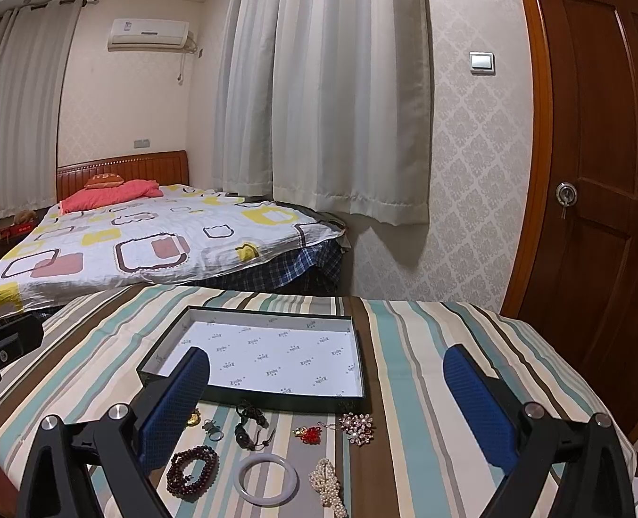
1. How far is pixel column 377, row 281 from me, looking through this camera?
Pixel column 377, row 281 sits about 1211 mm away.
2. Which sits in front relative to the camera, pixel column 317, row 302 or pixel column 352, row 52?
It's pixel column 317, row 302.
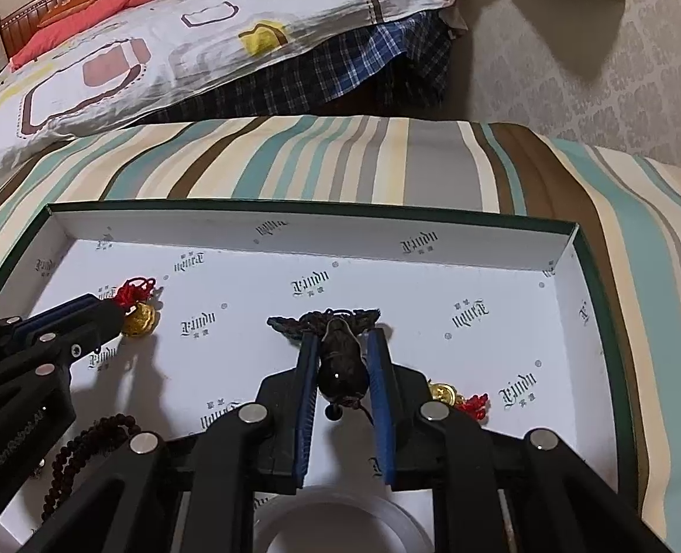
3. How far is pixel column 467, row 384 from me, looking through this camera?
Pixel column 467, row 384 sits about 139 mm away.
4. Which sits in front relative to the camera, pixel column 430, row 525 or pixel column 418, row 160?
It's pixel column 430, row 525.
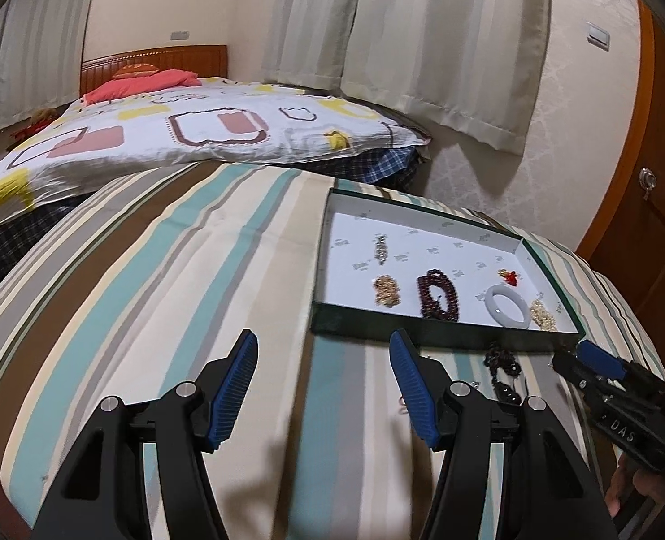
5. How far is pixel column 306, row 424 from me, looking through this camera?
Pixel column 306, row 424 sits about 159 mm away.
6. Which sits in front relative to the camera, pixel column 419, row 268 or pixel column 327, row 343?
It's pixel column 327, row 343.
